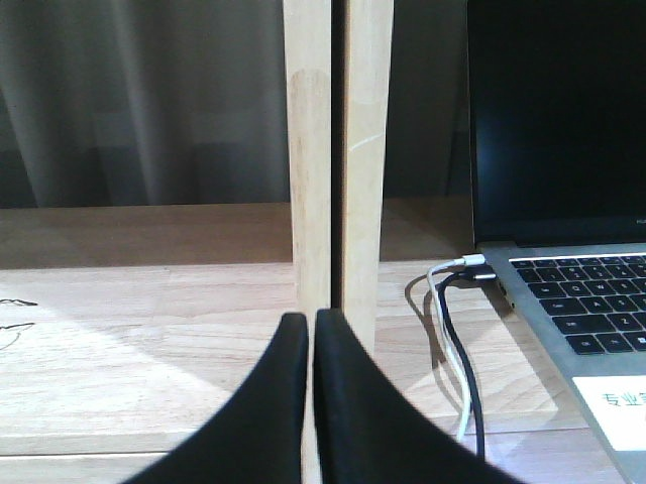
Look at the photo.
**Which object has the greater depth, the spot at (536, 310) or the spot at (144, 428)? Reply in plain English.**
The spot at (536, 310) is farther.

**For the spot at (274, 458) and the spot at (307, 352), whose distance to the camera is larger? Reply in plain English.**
The spot at (307, 352) sits farther back.

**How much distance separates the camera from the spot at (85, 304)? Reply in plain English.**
Roughly 39.3 cm from the viewpoint.

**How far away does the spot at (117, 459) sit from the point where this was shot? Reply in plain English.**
I'd say 29.3 cm.

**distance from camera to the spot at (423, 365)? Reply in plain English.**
I'd say 33.4 cm.

